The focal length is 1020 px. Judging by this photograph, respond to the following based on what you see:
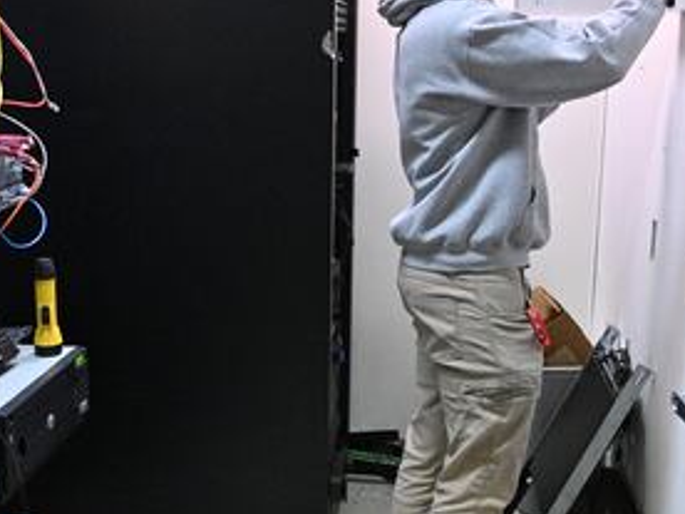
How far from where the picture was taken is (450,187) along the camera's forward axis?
78.4 inches

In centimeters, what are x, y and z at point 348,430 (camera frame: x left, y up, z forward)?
(-2, -57, 339)

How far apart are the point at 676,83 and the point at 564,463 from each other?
971mm

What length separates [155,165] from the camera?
2575 mm

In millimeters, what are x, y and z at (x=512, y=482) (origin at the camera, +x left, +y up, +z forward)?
(-342, -454, 2067)

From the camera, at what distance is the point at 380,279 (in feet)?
11.0

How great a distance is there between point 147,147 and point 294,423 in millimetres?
798

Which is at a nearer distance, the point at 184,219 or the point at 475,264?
the point at 475,264

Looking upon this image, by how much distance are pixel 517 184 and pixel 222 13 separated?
0.94 m

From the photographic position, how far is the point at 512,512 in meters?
2.68

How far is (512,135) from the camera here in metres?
1.98

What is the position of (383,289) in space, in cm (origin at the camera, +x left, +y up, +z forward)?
(-13, -11, 335)

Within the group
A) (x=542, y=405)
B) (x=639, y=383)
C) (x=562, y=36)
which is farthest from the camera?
(x=542, y=405)

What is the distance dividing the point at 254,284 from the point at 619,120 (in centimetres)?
118

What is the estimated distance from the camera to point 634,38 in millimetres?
1894

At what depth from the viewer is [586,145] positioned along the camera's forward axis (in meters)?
3.21

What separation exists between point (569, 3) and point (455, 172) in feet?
2.16

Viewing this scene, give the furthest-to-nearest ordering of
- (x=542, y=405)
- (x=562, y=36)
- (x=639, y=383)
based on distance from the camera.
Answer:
(x=542, y=405)
(x=639, y=383)
(x=562, y=36)

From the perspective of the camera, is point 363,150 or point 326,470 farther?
point 363,150

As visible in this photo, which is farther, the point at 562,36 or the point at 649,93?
the point at 649,93

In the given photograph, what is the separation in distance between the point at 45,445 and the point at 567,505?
1163 mm

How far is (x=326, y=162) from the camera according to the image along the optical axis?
2.52 metres

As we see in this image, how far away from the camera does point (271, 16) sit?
2.48 m
